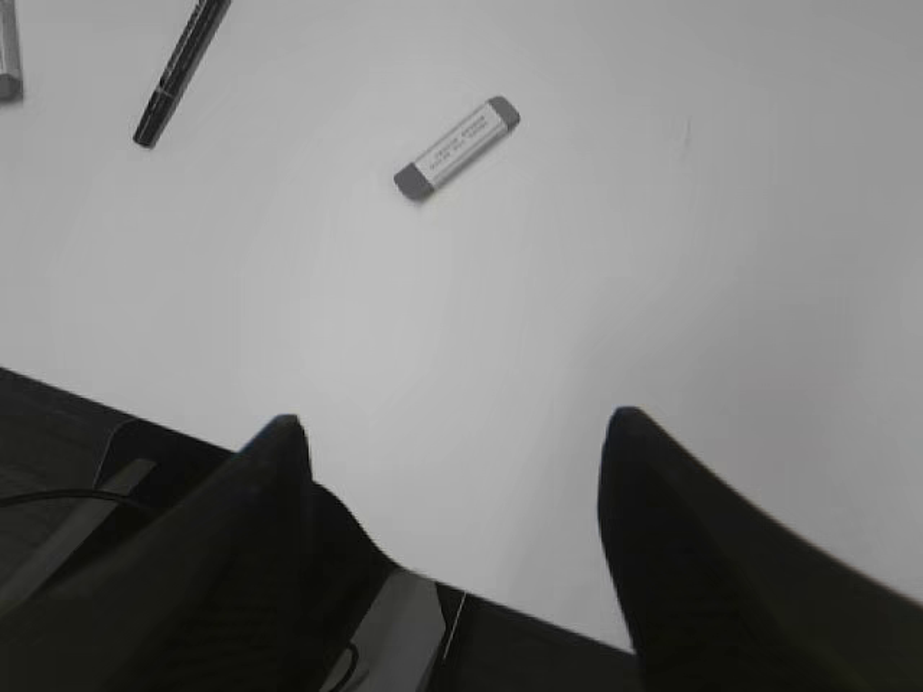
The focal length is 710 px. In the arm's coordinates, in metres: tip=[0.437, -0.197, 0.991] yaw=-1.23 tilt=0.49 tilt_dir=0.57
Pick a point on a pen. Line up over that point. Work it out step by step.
Pen: at (193, 49)
Where the gripper would land: (505, 397)
Offset right in the picture ≈ -0.145 m
Offset up in the picture ≈ 0.166 m
Picture right, in the arm's axes = (cos(yaw), sin(yaw)) = (cos(-1.23), sin(-1.23)) = (0.334, -0.942)
Picture up, in the arm's axes = (-sin(yaw), cos(yaw)) = (0.942, 0.334)
Move = offset right × picture right + offset up × picture up = -0.145 × (0.334, -0.942) + 0.166 × (0.942, 0.334) = (0.108, 0.192) m
New position = tip + move = (0.437, -0.197) + (0.108, 0.192) = (0.545, -0.005) m
Length of the move = √(0.108² + 0.192²) = 0.220 m
Lined up before the move (within 0.02 m)? 0.220 ≥ 0.02, so no
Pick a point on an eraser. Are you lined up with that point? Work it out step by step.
Eraser: at (492, 121)
Where the gripper would land: (505, 397)
Offset right in the picture ≈ -0.003 m
Offset up in the picture ≈ 0.126 m
Picture right, in the arm's axes = (cos(yaw), sin(yaw)) = (cos(-1.23), sin(-1.23)) = (0.334, -0.942)
Picture up, in the arm's axes = (-sin(yaw), cos(yaw)) = (0.942, 0.334)
Move = offset right × picture right + offset up × picture up = -0.003 × (0.334, -0.942) + 0.126 × (0.942, 0.334) = (0.118, 0.045) m
New position = tip + move = (0.437, -0.197) + (0.118, 0.045) = (0.555, -0.152) m
Length of the move = √(0.118² + 0.045²) = 0.126 m
Lined up (within 0.02 m)? 0.126 ≥ 0.02, so no
